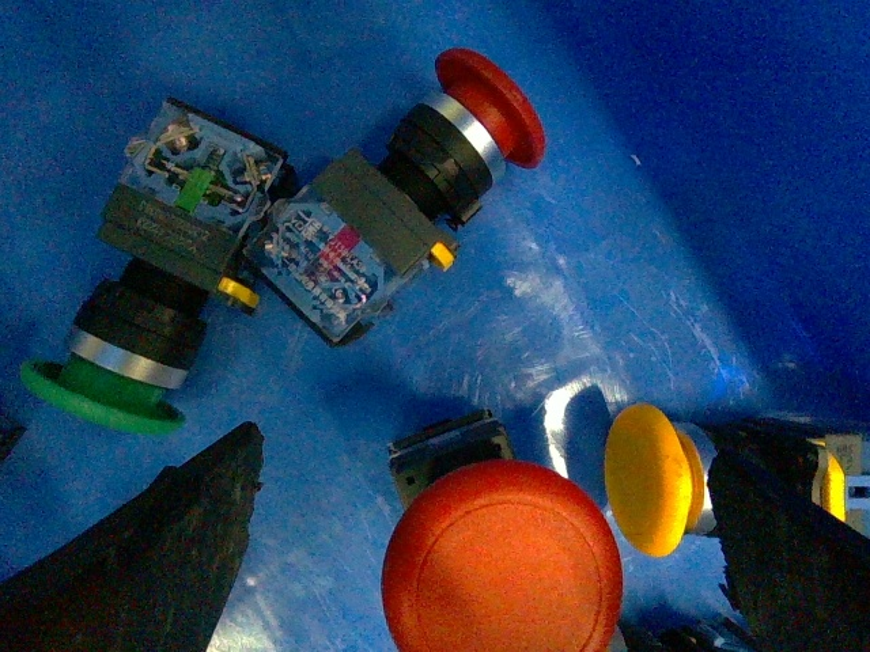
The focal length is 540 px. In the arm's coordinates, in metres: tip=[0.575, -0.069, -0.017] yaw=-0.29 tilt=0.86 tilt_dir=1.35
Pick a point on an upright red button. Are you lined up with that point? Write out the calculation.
Upright red button: at (503, 564)
Where the gripper would land if lowered vertically: (477, 463)
Error right in the image ≈ 0.003 m
Error up in the image ≈ -0.019 m
Image right, in the arm's axes = (cos(yaw), sin(yaw)) = (cos(-0.29), sin(-0.29)) = (0.958, -0.286)
Image up, in the arm's axes = (-sin(yaw), cos(yaw)) = (0.286, 0.958)
Move = error right × image right + error up × image up = 0.003 × (0.958, -0.286) + (-0.019) × (0.286, 0.958) = (-0.003, -0.019) m
Target = tip + move = (0.575, -0.069) + (-0.003, -0.019) = (0.572, -0.088) m
Length of the move = √((-0.003)² + (-0.019)²) = 0.019 m
Lined up (within 0.02 m)? 0.019 < 0.02, so yes
